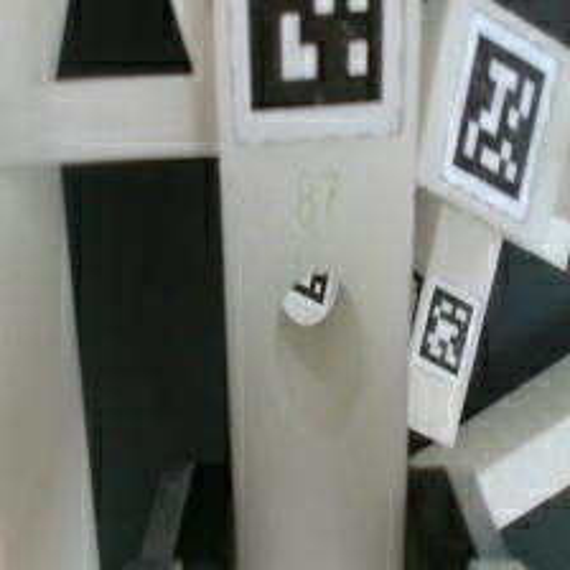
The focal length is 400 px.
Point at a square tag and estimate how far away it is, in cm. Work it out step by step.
Pixel: (500, 120)
Edges: (456, 109), (543, 127)
Apparent size = √((543 - 456)² + (127 - 109)²) = 89 px
Real size ≈ 2.4 cm
Distance from the camera = focal length × real size / apparent size = 400 × 2.4 / 89 = 10.8 cm
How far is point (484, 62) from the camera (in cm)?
10.8
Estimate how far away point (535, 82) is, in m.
0.109
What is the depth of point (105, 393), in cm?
21.7
